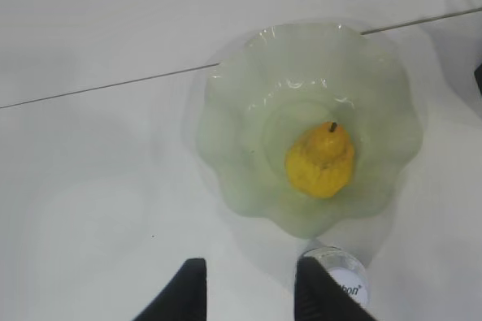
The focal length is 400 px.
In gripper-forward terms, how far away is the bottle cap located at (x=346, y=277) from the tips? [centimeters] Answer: 10.4 centimeters.
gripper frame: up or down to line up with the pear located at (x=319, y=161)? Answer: Down.
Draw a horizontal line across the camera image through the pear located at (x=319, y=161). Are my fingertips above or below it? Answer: Below.
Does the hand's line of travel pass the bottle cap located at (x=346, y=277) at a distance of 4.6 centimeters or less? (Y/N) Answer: N.
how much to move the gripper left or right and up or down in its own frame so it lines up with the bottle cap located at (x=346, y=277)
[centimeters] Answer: Right 6.0 centimeters / down 6.8 centimeters.
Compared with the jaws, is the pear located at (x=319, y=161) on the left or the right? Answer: Right.
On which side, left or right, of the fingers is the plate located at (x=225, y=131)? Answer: Left.
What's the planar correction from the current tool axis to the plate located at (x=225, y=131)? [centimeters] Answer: Left 2.2 centimeters / down 3.0 centimeters.
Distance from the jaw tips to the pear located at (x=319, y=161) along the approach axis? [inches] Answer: 9.8 inches.
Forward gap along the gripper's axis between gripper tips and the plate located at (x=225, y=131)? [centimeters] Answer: 31.7 centimeters.
